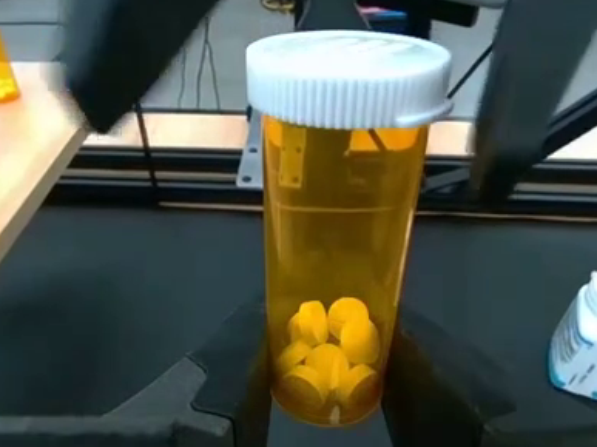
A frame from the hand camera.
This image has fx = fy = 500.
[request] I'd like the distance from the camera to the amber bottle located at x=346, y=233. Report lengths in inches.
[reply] 2.7 inches
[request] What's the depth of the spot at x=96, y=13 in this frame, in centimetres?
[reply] 6.3 centimetres
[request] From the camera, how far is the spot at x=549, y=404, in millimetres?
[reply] 62 millimetres
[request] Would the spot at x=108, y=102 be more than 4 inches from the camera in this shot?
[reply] No
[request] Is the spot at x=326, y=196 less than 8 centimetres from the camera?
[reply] Yes
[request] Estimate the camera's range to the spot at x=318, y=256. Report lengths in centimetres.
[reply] 7.0 centimetres
